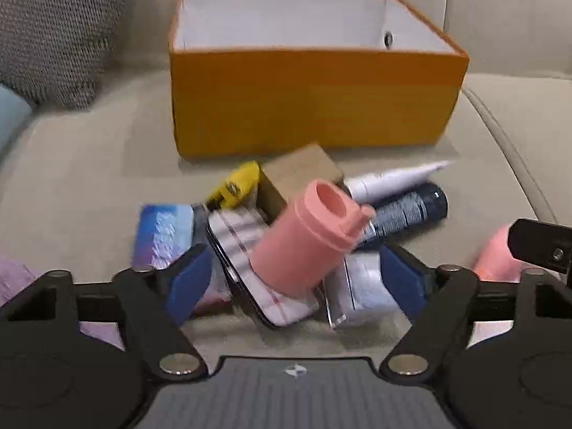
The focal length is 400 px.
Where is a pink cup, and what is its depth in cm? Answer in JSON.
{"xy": [318, 229], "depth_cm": 21.7}
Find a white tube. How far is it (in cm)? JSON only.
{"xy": [372, 187], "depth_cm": 30.1}
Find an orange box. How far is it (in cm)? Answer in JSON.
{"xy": [277, 67], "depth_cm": 29.1}
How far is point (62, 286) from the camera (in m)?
0.08
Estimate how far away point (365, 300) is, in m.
0.23
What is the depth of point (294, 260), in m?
0.23
